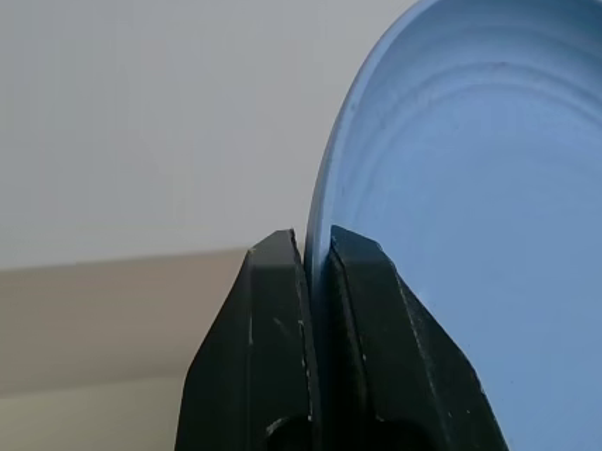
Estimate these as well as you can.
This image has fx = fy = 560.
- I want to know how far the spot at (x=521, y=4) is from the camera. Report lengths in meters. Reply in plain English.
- The camera's distance to the spot at (x=521, y=4) comes out to 0.159 meters.
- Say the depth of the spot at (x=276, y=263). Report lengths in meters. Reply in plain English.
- The distance from the camera to the spot at (x=276, y=263) is 0.078 meters.
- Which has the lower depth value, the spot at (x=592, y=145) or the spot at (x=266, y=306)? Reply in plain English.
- In the comparison between the spot at (x=592, y=145) and the spot at (x=266, y=306), the closer to the camera is the spot at (x=266, y=306).
